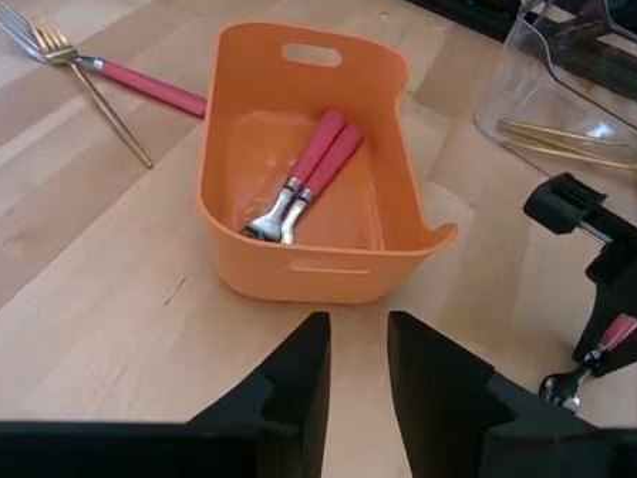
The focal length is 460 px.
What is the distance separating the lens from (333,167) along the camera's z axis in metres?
0.364

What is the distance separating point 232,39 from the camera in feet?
1.099

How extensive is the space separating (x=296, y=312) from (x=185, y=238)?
9.1cm

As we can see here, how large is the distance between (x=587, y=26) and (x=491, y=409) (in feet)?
2.020

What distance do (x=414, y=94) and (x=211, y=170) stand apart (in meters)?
0.277

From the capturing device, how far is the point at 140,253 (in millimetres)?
295

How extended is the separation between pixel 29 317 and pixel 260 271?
0.134 meters

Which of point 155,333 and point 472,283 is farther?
point 472,283

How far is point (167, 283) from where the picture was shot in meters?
0.287

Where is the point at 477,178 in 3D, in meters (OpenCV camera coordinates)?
(0.142, -0.054, 0.414)

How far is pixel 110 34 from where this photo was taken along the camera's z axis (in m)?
0.426

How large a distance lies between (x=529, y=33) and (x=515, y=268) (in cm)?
19.6

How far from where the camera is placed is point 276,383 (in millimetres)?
68

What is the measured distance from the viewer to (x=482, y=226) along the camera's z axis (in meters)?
0.379

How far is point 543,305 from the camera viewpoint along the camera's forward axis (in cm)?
34.3

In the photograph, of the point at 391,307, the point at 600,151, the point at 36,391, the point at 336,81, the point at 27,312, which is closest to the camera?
the point at 36,391

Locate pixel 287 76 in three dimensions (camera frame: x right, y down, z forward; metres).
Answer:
(-0.025, -0.131, 0.373)

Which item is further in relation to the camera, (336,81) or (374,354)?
(336,81)

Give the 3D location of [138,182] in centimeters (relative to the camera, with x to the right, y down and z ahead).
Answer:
(-12.9, -4.0, 33.0)

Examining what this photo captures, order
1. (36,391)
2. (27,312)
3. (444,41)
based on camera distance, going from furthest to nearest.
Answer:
(444,41) > (27,312) > (36,391)

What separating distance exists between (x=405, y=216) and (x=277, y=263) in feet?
0.362

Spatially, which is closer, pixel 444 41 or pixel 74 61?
pixel 74 61

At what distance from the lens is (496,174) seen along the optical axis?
42.5cm
